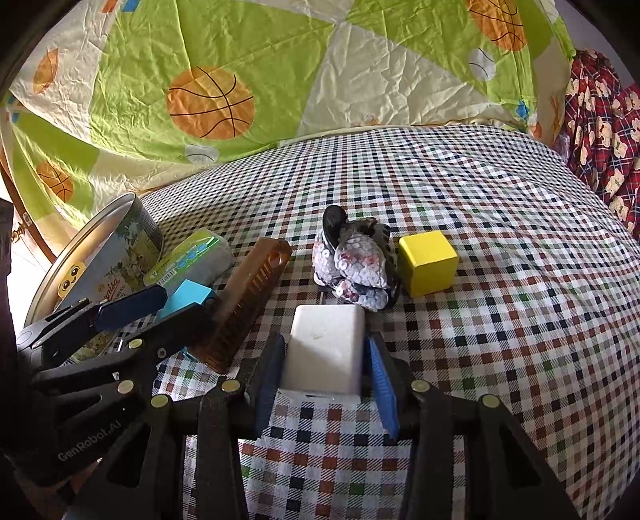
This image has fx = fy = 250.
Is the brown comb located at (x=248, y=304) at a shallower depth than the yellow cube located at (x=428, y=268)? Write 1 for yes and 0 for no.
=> 0
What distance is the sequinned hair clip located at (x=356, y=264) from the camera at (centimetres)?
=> 12.0 centimetres.
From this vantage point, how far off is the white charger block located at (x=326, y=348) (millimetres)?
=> 109 millimetres.
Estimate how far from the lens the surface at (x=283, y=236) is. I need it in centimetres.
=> 21.2 centimetres.
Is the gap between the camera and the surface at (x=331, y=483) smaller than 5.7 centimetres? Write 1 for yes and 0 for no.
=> 0
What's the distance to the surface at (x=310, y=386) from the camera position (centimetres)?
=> 9.8 centimetres.
